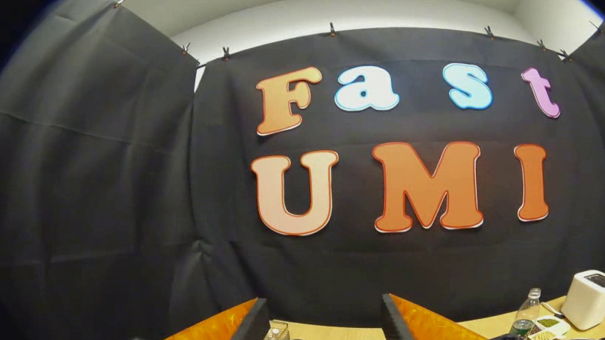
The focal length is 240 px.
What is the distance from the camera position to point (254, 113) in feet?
3.086

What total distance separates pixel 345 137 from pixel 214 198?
1.867 ft

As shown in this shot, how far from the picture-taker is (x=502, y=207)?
0.573 metres

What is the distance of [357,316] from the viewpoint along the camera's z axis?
655 millimetres

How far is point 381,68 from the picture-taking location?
2.655 ft

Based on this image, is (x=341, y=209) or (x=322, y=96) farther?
(x=322, y=96)

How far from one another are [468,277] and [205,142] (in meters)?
1.166

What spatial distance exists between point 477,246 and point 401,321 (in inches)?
29.07

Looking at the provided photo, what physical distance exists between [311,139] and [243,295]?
76.1 cm

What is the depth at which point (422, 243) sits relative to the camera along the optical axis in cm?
64.3

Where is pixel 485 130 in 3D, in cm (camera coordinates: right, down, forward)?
(62.5, -17.9, 63.7)

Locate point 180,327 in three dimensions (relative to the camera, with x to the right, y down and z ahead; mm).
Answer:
(-444, 592, 565)

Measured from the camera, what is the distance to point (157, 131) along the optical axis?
2.437ft

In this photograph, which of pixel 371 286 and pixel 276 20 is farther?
pixel 276 20

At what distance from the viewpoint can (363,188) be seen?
738mm

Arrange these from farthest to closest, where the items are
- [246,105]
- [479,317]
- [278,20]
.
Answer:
[278,20], [246,105], [479,317]

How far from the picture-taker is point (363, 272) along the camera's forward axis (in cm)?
68.5
